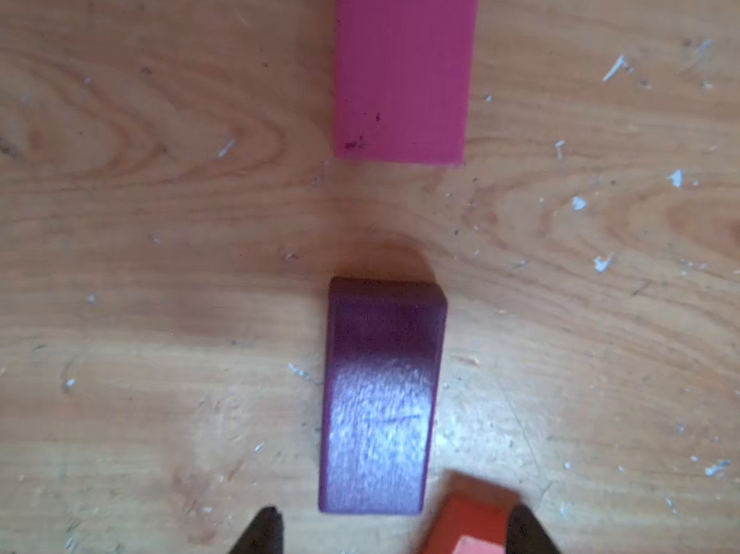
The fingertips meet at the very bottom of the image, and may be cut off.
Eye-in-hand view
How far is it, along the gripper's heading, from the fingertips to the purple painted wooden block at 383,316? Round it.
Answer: 0.03 m
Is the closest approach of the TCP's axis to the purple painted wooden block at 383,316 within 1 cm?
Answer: No
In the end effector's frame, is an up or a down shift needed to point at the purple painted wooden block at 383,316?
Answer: Up
